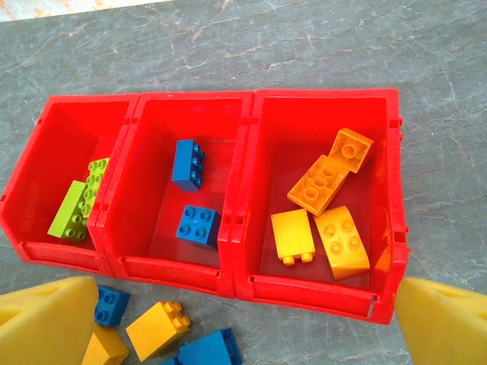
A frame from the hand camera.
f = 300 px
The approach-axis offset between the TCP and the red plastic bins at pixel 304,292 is 3.9 inches.
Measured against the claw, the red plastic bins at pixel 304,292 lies right.
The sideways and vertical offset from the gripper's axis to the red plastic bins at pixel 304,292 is 1.7 inches to the right and 4.1 inches down.
